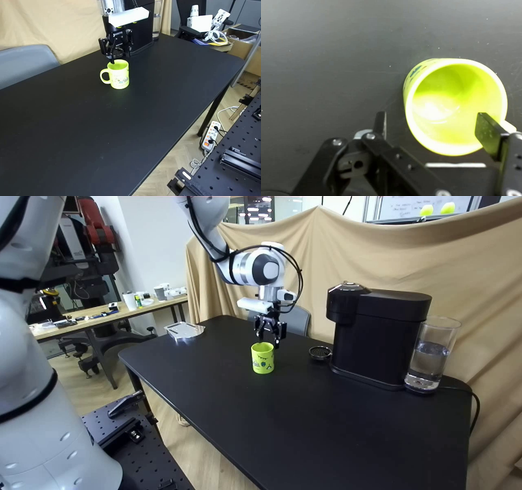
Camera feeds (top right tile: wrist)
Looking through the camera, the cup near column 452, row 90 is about 10in away.
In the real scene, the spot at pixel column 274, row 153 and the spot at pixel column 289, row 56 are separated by 6in, point to point.
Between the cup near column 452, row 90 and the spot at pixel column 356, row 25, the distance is 6in.
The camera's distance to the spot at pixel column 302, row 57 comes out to 10in.
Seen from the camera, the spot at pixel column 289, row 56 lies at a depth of 10in.
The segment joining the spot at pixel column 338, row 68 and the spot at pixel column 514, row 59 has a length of 9in.
